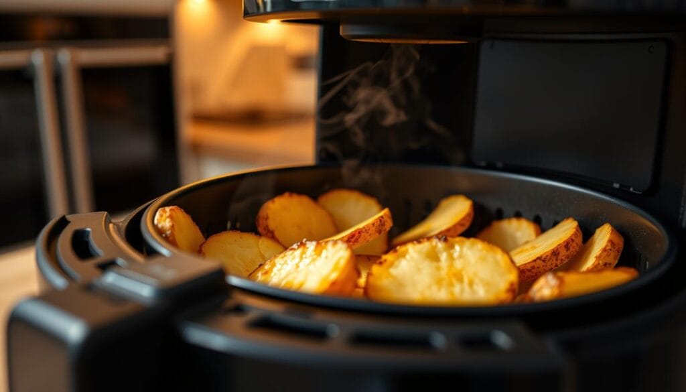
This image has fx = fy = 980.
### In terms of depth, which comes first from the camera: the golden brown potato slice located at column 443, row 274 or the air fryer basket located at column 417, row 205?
golden brown potato slice

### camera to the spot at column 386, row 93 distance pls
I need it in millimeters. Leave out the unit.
465

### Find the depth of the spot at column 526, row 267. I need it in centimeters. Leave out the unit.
38.3

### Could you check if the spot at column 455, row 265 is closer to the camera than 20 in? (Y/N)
Y

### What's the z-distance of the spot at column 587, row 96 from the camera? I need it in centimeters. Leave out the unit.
42.6

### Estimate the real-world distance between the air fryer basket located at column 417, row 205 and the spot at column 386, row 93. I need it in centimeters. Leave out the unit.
5.5

